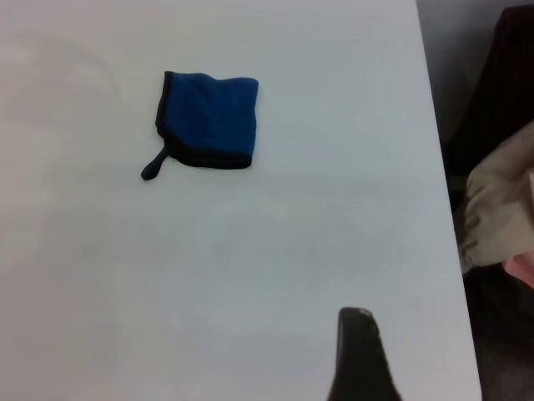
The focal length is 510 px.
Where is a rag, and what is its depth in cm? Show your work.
Position in the image: (209, 121)
Endpoints: (156, 125), (255, 133)
Span in the image = sqrt((255 - 156)^2 + (133 - 125)^2) = 99 px
True span: about 10.9 cm
Depth = focal length * true span / span in the image = 510 * 10.9 / 99 = 56.2 cm
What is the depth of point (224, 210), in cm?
51.7
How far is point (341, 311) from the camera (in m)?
0.471
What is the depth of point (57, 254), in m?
0.490
